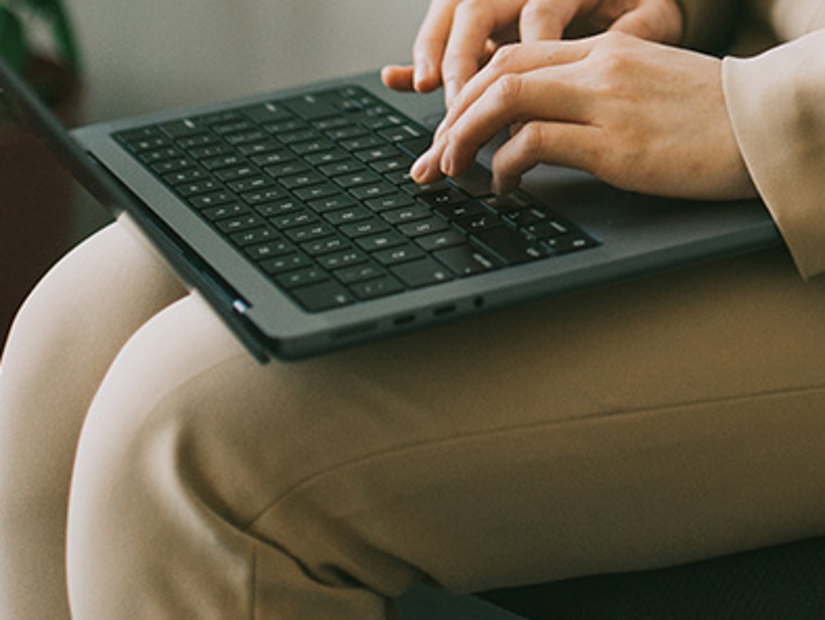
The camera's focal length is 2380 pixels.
Please tell me the depth of the beige trousers seen at [478, 436] as seen from the camera. (in centimeters)

90.0 cm

The spot at pixel [815, 294] and the laptop keyboard seen at [342, 200]: distance, in centimeters?

19.7 cm

What is the true 3D distance from the beige trousers seen at [478, 436] to the black laptop seen at [325, 187], in centimeters?

15.5 cm

Tell me the distance between the camera and the spot at pixel [815, 294]. (in centimeters)

94.5 cm

distance from camera to the laptop keyboard seen at [342, 200], in centimeters?

99.5 cm

